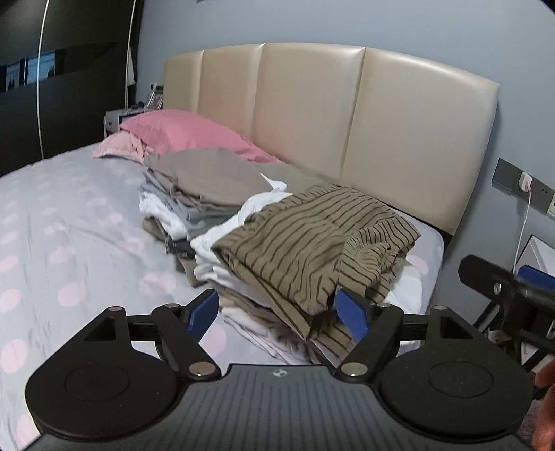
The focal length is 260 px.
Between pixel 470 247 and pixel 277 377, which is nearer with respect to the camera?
pixel 277 377

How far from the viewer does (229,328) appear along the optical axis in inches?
14.19

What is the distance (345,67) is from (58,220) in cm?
110.4

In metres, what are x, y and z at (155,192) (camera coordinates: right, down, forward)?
(-0.267, -0.079, 0.509)

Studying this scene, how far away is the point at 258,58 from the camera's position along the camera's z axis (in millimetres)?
1046

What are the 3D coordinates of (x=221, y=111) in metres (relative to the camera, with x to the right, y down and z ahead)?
(-0.326, -0.650, 1.303)

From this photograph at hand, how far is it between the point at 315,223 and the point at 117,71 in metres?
2.479

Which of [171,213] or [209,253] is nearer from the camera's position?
[209,253]

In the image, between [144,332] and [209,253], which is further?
[209,253]

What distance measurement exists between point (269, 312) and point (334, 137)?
81.3 cm

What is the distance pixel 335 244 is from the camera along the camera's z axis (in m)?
0.335

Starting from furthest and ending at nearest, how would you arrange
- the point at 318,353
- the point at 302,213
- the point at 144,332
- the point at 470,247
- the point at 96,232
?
the point at 470,247 > the point at 96,232 > the point at 302,213 > the point at 318,353 > the point at 144,332

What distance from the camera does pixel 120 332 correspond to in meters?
0.068

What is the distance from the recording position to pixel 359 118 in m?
0.904

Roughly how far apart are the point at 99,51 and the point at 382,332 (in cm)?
267.2

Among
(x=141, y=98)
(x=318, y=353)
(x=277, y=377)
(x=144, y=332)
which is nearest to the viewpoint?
(x=277, y=377)

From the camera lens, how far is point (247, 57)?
1080mm

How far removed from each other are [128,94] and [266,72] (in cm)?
172.6

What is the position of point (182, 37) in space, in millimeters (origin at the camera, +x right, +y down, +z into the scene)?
(-739, -1448, 1456)

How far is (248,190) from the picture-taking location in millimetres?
491

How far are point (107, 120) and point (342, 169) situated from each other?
1971 millimetres

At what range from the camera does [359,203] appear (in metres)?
0.466

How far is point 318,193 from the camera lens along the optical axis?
465 millimetres
